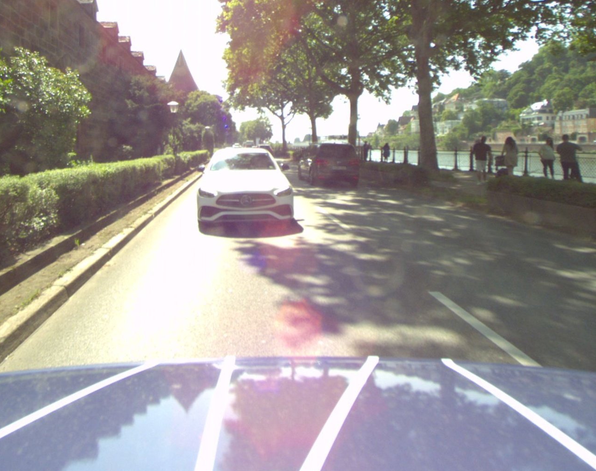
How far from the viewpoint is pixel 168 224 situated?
8738mm

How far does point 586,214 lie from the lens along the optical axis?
26.8 feet

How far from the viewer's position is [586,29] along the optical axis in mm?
18121

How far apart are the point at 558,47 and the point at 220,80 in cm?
5106

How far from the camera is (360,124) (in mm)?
33225

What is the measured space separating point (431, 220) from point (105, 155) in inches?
857

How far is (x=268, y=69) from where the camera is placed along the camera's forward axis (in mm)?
43942

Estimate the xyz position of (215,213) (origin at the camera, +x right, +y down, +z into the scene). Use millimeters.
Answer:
(-1499, -390, 7396)

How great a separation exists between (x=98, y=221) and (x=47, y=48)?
44.3ft

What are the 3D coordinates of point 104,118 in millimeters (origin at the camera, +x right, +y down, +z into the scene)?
(-12258, -7160, 24350)

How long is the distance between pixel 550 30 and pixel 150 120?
23151mm

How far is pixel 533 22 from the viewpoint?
19.7 m

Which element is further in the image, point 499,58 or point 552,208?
point 499,58

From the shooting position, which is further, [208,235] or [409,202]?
[409,202]

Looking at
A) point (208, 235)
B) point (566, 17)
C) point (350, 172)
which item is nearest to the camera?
point (208, 235)

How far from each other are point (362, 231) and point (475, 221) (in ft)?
10.8

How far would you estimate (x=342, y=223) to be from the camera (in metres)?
9.01

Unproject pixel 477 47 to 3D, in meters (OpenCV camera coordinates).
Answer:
(12.29, -13.14, 29.80)

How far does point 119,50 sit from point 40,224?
26.1 metres

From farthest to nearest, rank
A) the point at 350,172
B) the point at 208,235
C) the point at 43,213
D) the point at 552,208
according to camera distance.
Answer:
the point at 350,172 > the point at 552,208 > the point at 208,235 > the point at 43,213

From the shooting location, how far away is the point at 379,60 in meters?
34.0

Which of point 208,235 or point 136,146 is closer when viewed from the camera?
point 208,235

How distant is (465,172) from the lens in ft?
77.9
